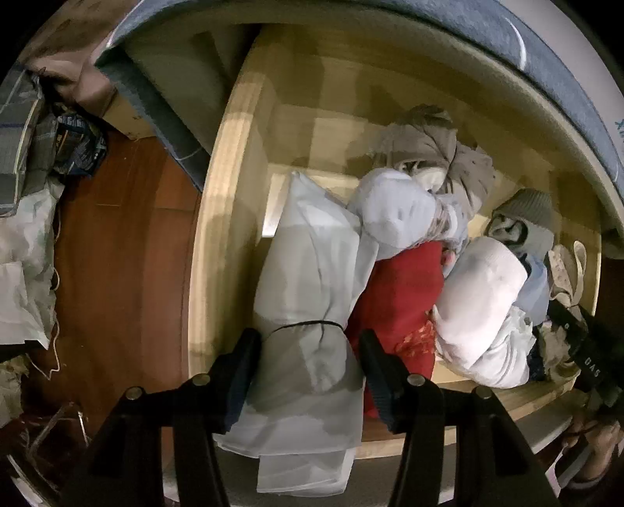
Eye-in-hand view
<question>From where this photo was taken, how far away is the white rolled sock at 480,293?
[1] 2 inches
[2] 9 inches
[3] 5 inches
[4] 3 inches</question>
<answer>3</answer>
<question>Which is further off, the spot at 258,402 or the floor at 117,242?
[1] the floor at 117,242
[2] the spot at 258,402</question>
<answer>1</answer>
<question>Which of the two, the spot at 417,385 or the pale white folded garment at 312,281, is further from the camera?
[1] the pale white folded garment at 312,281
[2] the spot at 417,385</question>
<answer>1</answer>
<question>which of the spot at 312,396 and the spot at 261,341 does the camera see from farther away
[1] the spot at 261,341
[2] the spot at 312,396</question>
<answer>1</answer>
<question>in the picture how much farther away the spot at 122,360 is than the spot at 372,179
[1] 24 inches
[2] 15 inches</question>
<answer>2</answer>
